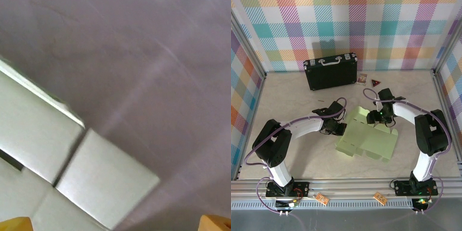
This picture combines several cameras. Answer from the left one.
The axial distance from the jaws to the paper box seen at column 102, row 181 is 1.2 inches.
